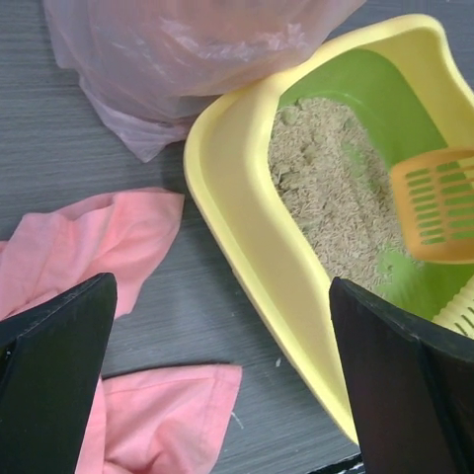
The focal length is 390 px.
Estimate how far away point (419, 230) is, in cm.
37.4
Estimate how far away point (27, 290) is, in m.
0.299
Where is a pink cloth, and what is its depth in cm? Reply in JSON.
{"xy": [39, 257], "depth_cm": 30.9}
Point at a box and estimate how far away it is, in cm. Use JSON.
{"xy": [237, 227], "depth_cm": 31.2}
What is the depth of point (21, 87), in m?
0.366
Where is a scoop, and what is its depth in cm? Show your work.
Location: (459, 202)
Edges: (466, 147), (466, 263)
Size in the image = 263 - 147 = 116 px
Real size ≈ 10.1 cm
Depth = focal length · real size / size in the image = 390 · 10.1 / 116 = 34.0 cm
